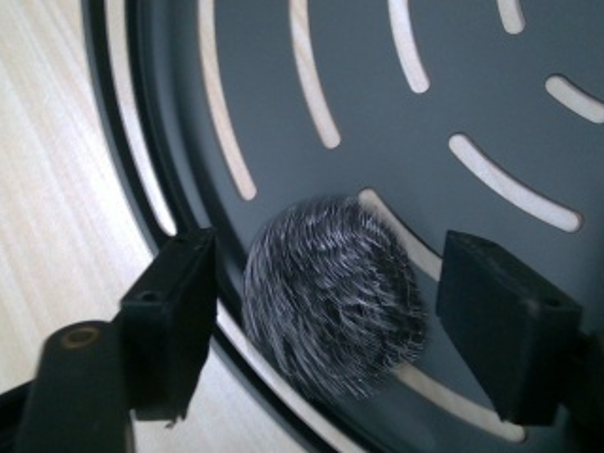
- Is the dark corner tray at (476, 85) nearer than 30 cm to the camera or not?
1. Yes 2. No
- 1
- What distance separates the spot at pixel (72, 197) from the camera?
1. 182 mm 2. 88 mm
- 1
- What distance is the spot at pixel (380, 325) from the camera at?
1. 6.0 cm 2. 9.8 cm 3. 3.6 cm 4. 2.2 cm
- 2
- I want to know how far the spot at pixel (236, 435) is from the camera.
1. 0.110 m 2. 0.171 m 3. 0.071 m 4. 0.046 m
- 2
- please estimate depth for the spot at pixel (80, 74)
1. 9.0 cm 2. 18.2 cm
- 2
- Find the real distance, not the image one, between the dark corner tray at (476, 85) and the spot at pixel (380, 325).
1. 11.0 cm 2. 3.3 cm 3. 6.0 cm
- 1
